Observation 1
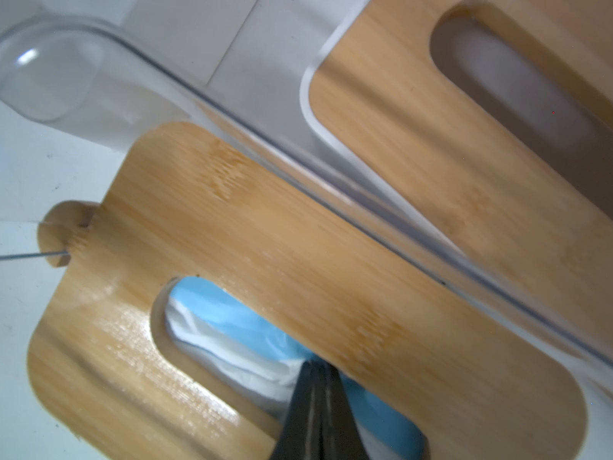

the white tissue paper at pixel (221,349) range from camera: 92 mm.
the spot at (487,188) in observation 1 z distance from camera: 91 mm.
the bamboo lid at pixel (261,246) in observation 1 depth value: 85 mm.
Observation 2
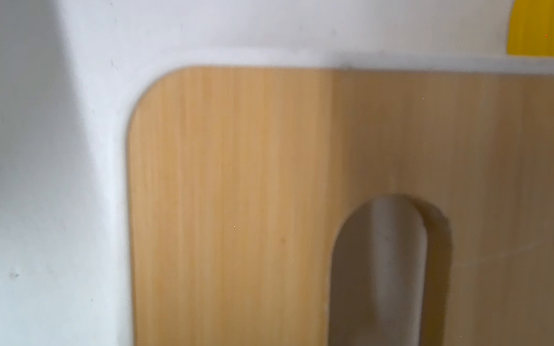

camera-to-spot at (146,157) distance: 63 mm.
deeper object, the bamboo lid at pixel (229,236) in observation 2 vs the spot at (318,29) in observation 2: The spot at (318,29) in observation 2.
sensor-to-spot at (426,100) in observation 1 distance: 93 mm.
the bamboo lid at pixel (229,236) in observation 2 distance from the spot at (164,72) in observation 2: 31 mm.
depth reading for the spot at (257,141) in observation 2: 69 mm.
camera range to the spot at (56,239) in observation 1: 90 mm.
